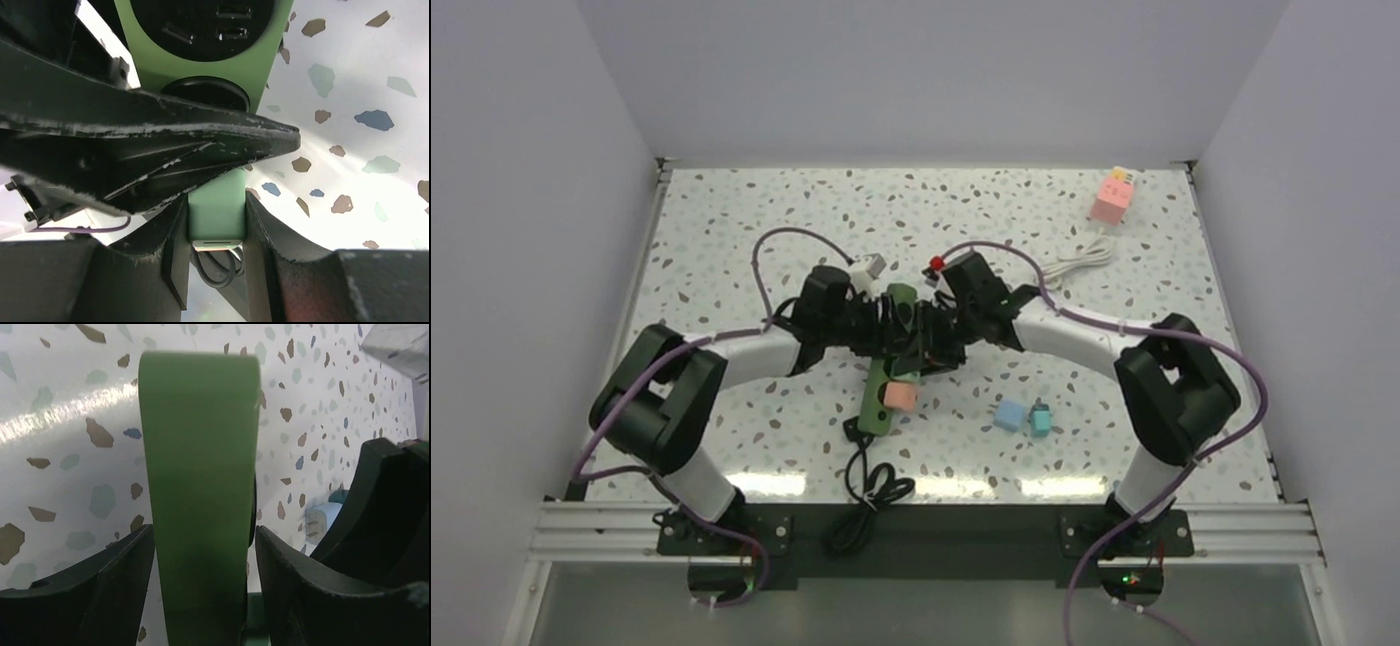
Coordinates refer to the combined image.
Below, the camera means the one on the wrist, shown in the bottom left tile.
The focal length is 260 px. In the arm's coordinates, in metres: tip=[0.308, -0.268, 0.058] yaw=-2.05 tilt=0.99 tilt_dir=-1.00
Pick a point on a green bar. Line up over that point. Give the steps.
Green bar: pixel (202, 492)
Going straight down, the gripper lands at: (163, 518)
Error right in the picture ≈ -0.035 m, after correcting for the viewing angle (in raw pixels, the point is right of the landing spot)
Error up in the picture ≈ 0.024 m
Picture right, in the arm's axes = (cos(yaw), sin(yaw)) = (cos(-2.05), sin(-2.05)) = (-0.461, -0.887)
Picture up, in the arm's axes = (-sin(yaw), cos(yaw)) = (0.887, -0.461)
Move = error right × picture right + error up × picture up = -0.035 × (-0.461, -0.887) + 0.024 × (0.887, -0.461) = (0.037, 0.020) m
Goal = tip + move = (0.308, -0.268) + (0.037, 0.020) = (0.345, -0.248) m
Distance to move = √(0.037² + 0.020²) = 0.042 m
Lined up to begin with (within 0.02 m)? 0.042 ≥ 0.02, so no
